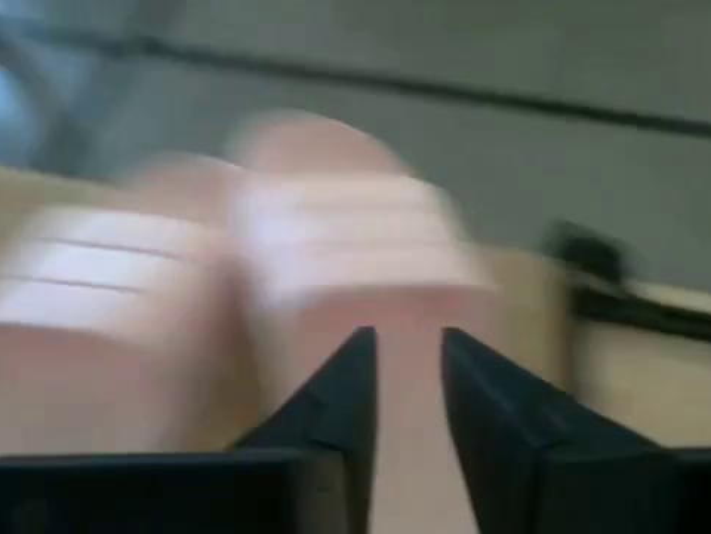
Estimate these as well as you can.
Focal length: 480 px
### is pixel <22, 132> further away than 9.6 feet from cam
no

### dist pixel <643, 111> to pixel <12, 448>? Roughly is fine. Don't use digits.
six feet

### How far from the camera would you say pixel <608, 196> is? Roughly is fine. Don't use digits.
four feet

